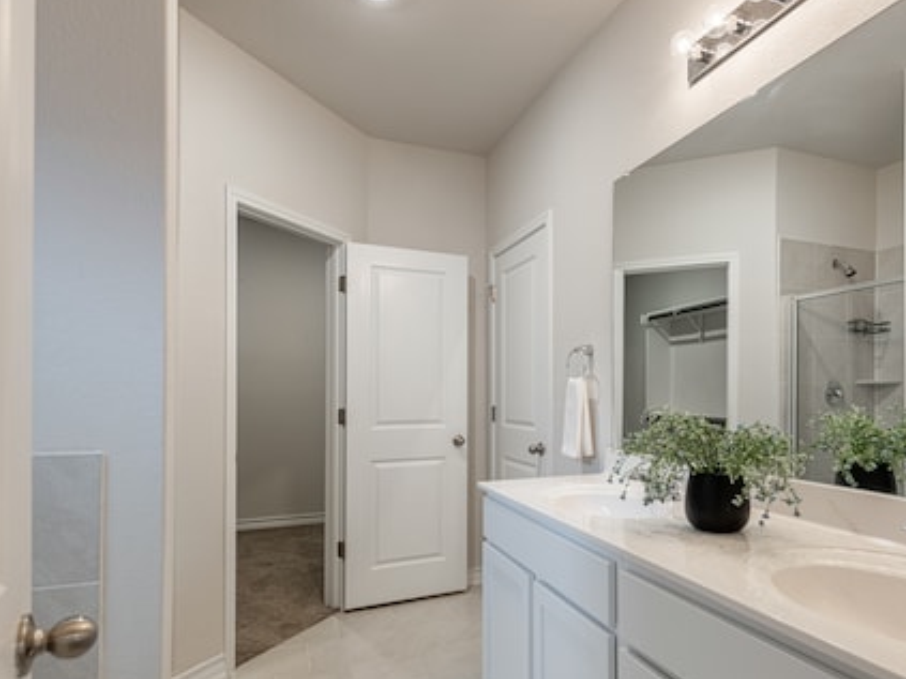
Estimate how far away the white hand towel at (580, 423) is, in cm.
229.1
